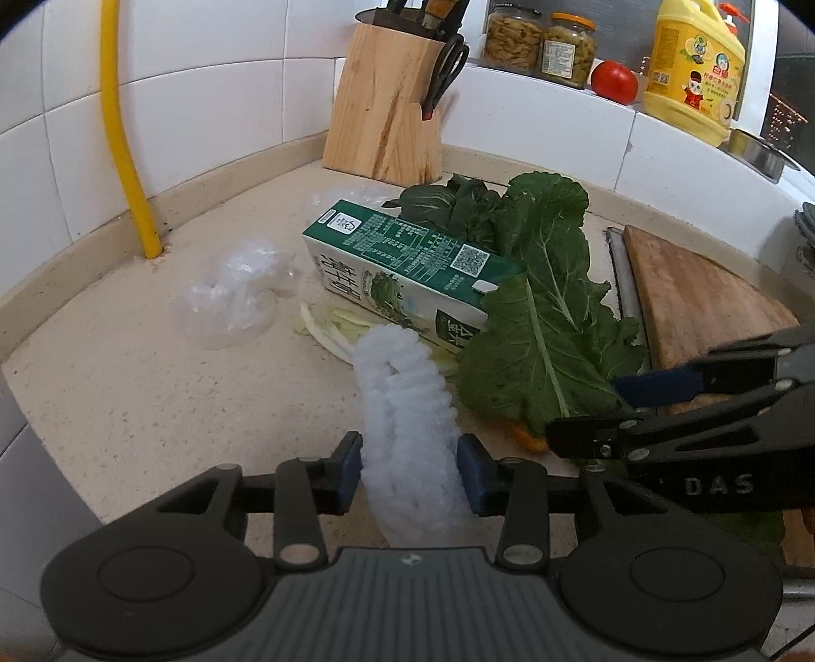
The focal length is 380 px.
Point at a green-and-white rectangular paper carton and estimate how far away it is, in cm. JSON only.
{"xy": [408, 265], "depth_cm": 20.3}
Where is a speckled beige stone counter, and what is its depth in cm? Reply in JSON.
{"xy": [128, 397], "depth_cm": 17.8}
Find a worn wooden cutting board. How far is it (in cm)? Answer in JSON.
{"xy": [703, 306], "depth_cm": 27.5}
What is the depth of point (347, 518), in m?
0.15
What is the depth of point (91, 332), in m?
0.21
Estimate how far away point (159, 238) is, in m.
0.32
